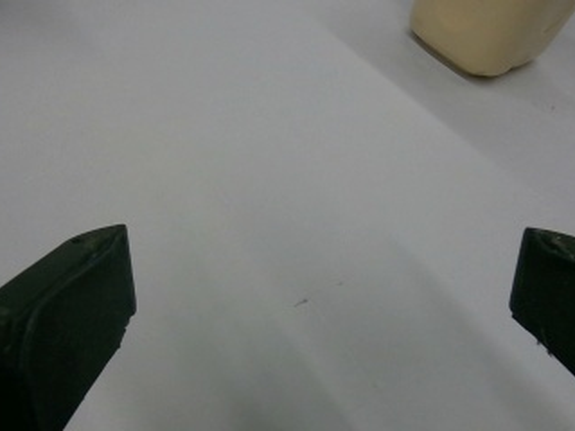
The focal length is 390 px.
How much distance separates the camera from the spot at pixel (40, 395)?
About 5.8 cm.
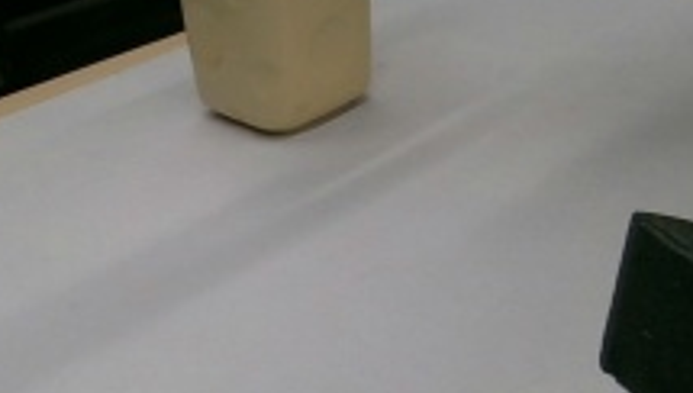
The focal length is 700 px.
How much distance separates the camera from the spot at pixel (124, 127)?
About 40.6 cm.
